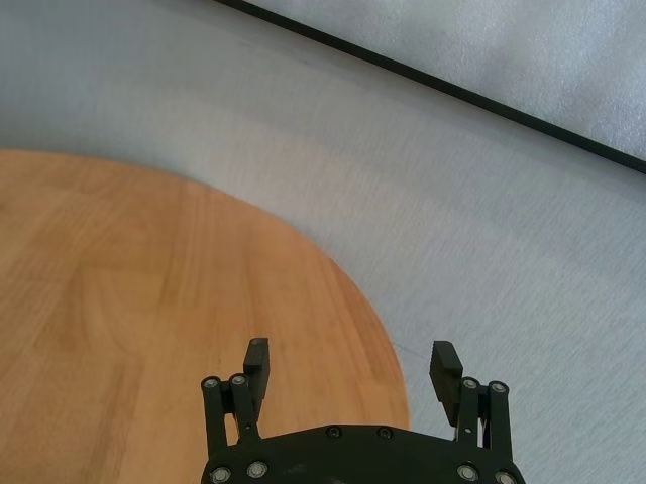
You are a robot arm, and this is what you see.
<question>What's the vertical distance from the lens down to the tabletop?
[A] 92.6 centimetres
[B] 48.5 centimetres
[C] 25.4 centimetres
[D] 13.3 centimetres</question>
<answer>C</answer>
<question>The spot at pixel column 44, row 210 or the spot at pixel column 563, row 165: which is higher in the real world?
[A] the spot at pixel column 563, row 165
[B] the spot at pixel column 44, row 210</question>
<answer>A</answer>
